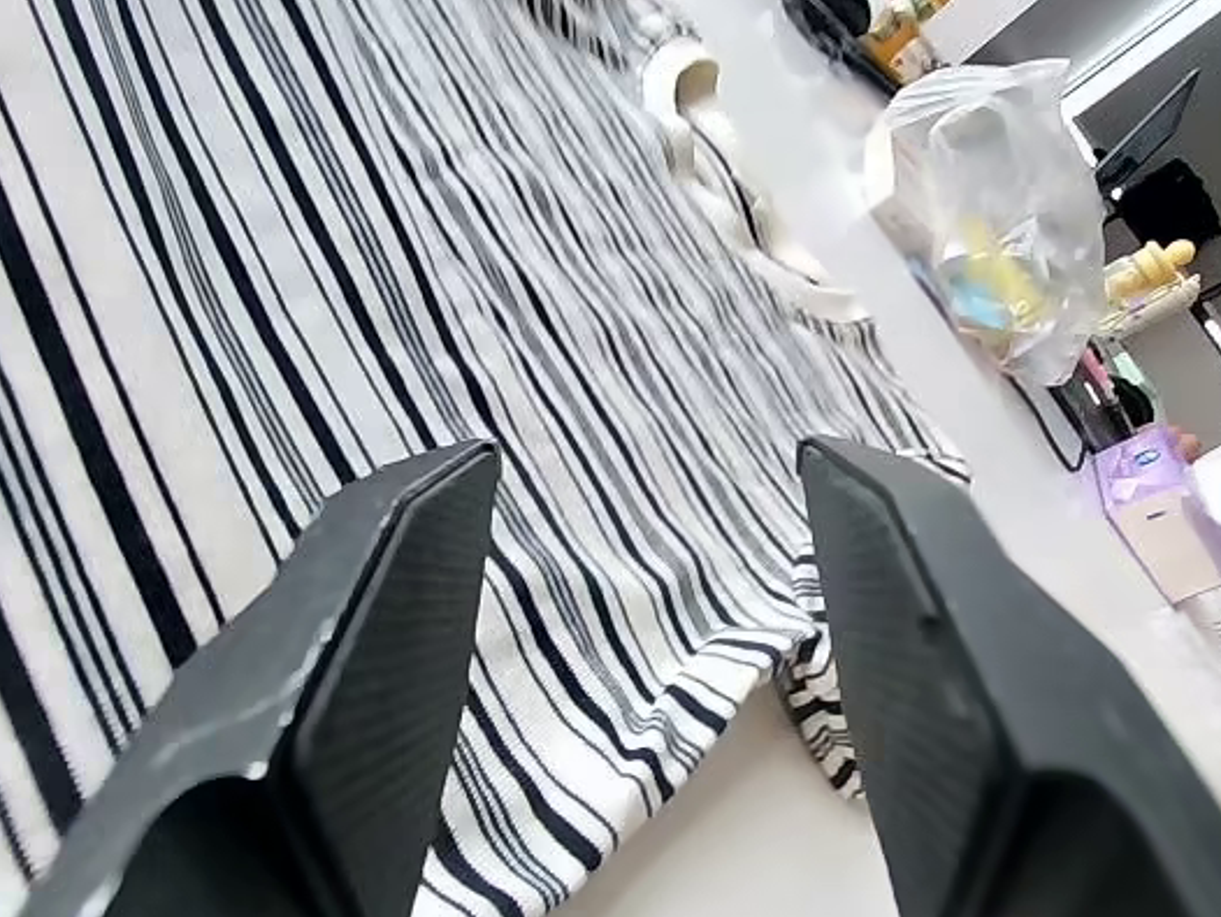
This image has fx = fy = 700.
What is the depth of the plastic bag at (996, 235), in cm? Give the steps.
Actual span ≈ 25.7 cm
Edges: (955, 69), (1032, 380)
Span in the image = √((1032 − 955)² + (380 − 69)²) = 320 px
Distance = focal length × actual span ÷ span in the image = 700 × 25.7 ÷ 320 = 56.2 cm
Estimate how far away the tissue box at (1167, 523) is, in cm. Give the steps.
Actual span ≈ 14.8 cm
Edges: (1120, 443), (1206, 589)
Span in the image = √((1206 − 1120)² + (589 − 443)²) = 169 px
Distance = focal length × actual span ÷ span in the image = 700 × 14.8 ÷ 169 = 61.3 cm
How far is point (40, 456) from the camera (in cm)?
9.6
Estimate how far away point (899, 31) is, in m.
0.971
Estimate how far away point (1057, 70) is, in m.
0.490
